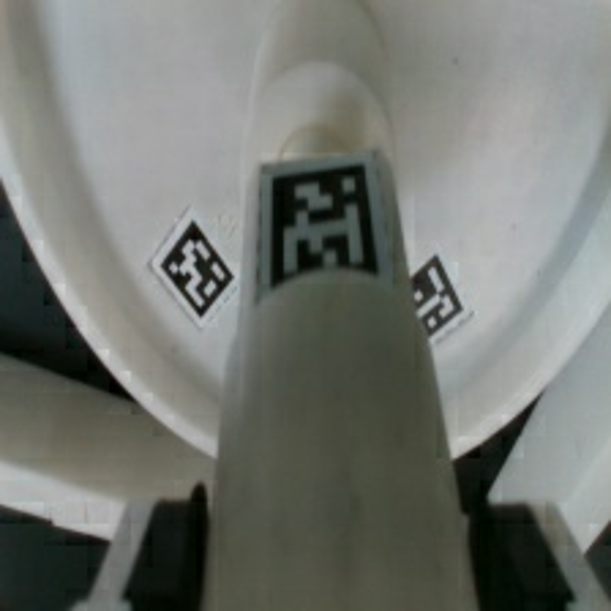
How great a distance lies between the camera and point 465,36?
126 mm

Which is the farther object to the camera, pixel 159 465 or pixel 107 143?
pixel 159 465

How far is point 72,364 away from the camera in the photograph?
19.8 centimetres

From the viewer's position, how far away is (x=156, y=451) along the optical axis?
0.201 m

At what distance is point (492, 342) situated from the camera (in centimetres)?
17.5

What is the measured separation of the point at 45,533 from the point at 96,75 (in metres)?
0.193

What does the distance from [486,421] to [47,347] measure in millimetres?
194

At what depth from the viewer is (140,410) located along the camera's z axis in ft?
0.674

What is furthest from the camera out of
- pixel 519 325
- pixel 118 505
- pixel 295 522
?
pixel 118 505

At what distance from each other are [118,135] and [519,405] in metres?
0.163

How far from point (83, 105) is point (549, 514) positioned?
0.144m

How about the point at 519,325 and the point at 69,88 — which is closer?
the point at 69,88

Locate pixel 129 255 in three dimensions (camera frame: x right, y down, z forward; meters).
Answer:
(-0.068, -0.010, 0.163)

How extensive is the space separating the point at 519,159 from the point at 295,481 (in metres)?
0.112

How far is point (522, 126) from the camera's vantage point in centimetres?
13.7

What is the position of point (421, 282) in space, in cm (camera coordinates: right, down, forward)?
(4.3, -0.4, 16.4)

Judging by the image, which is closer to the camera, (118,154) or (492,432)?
(118,154)

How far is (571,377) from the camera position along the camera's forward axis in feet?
0.552

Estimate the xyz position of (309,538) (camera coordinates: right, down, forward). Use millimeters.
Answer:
(0, 20, 63)

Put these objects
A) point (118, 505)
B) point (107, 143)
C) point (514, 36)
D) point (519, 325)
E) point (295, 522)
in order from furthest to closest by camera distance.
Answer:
point (118, 505) → point (519, 325) → point (107, 143) → point (514, 36) → point (295, 522)

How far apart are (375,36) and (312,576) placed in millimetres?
95

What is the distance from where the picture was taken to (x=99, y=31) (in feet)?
0.427

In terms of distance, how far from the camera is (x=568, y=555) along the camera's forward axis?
7.4 cm
